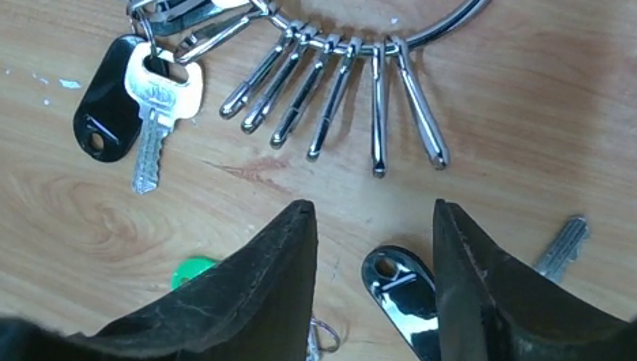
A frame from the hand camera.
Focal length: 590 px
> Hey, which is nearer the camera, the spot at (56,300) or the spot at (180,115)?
the spot at (180,115)
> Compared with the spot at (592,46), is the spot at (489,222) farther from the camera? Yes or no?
yes
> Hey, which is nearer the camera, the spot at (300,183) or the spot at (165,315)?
the spot at (165,315)
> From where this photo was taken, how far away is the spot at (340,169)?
around 17.3 cm
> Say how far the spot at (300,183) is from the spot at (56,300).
around 12.2 cm
